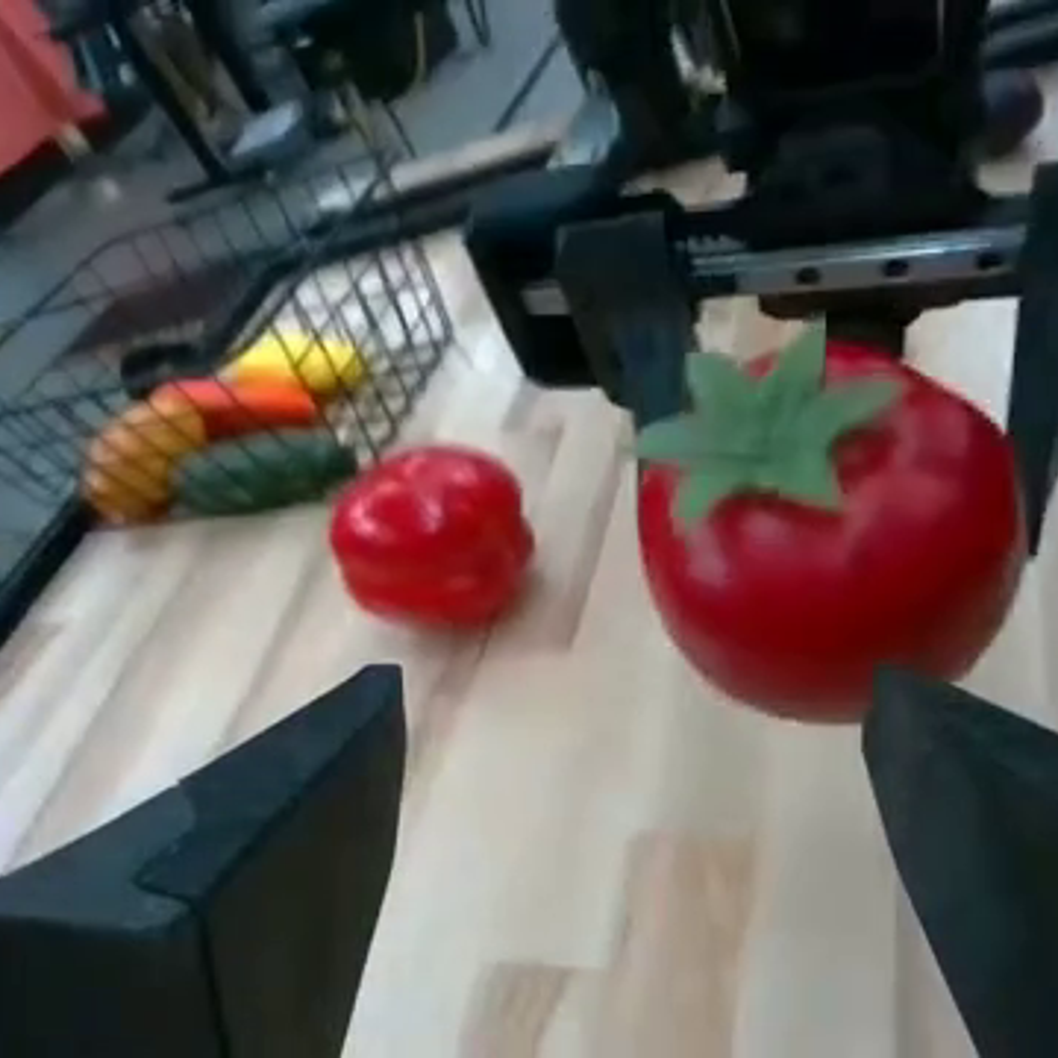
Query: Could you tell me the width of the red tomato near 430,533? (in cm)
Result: Approx. 8.7 centimeters
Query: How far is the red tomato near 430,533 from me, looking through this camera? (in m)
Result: Approx. 0.397 meters
